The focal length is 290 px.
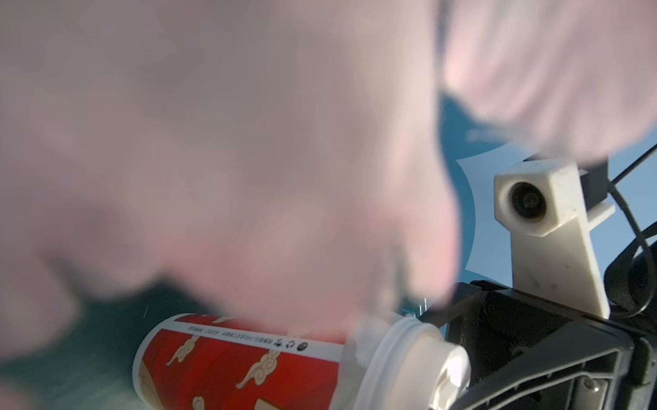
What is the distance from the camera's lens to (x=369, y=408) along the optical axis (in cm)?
7.8

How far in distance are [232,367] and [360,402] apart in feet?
0.258

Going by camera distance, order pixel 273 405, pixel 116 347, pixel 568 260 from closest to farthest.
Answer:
1. pixel 273 405
2. pixel 568 260
3. pixel 116 347

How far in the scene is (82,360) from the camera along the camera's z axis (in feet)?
0.521

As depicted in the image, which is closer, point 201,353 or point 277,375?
point 277,375

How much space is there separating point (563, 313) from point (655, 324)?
0.239ft

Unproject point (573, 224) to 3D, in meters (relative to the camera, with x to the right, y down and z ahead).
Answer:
(0.121, 0.009, 0.136)

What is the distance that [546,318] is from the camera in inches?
5.80

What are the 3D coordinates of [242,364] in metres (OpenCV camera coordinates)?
(-0.039, 0.070, 0.132)

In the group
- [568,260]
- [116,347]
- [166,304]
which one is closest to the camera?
[568,260]

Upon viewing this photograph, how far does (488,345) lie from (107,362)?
0.741 feet

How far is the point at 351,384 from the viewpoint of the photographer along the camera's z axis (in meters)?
0.086

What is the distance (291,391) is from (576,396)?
134 mm

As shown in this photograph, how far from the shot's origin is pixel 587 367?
120 millimetres

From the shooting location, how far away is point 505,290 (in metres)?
0.174

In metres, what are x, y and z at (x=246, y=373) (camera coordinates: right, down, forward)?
(-0.036, 0.071, 0.128)

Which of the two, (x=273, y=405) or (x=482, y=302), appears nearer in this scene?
(x=273, y=405)

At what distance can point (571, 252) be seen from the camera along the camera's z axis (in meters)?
0.140

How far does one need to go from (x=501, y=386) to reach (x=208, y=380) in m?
0.135

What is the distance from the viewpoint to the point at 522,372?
0.120 meters

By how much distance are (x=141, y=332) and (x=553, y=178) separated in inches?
9.53

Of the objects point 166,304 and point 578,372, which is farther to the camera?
point 166,304

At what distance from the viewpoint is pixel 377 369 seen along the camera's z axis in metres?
0.084
